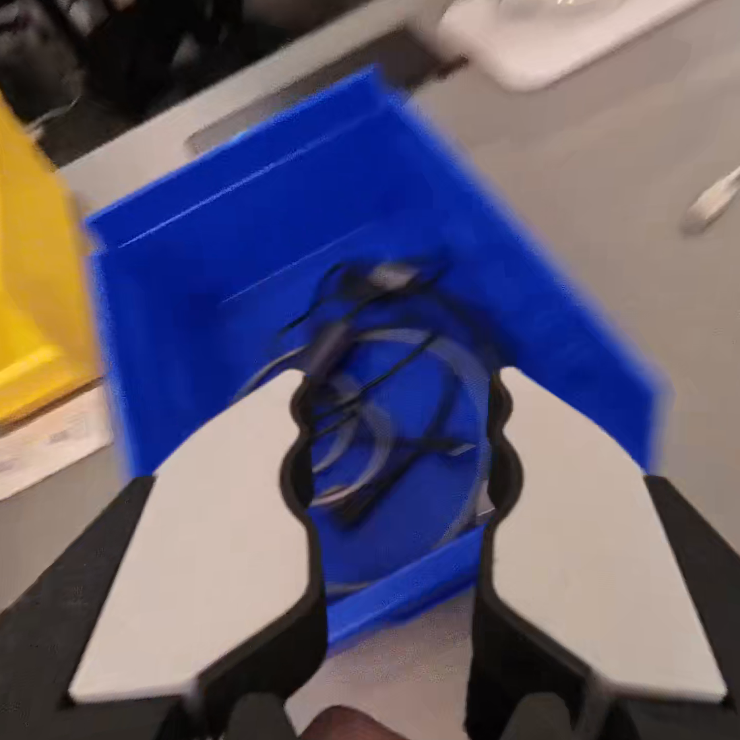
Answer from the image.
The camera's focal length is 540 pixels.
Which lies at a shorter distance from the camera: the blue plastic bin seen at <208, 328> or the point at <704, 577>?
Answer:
the point at <704, 577>
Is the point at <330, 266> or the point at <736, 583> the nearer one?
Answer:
the point at <736, 583>
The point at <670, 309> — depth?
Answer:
32.3 cm
